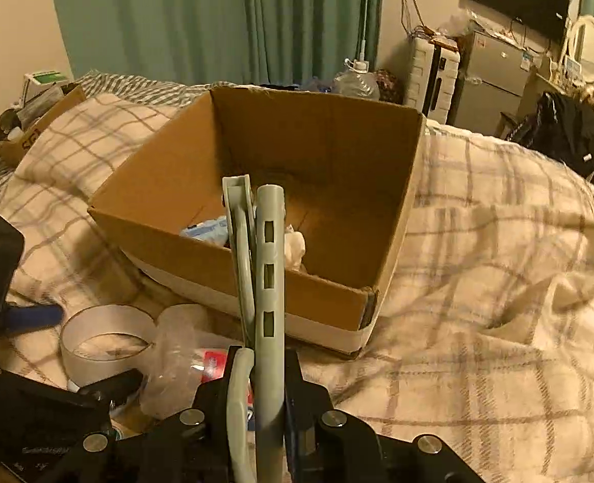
| larger camera distance point x=356, y=431 or point x=176, y=251 | point x=176, y=251 |
| estimated 3D distance, point x=34, y=441 to point x=364, y=225 (millimeters) | 303 |
| can see the plaid blanket | Yes |
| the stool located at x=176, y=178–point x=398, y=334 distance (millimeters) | Not in frame |
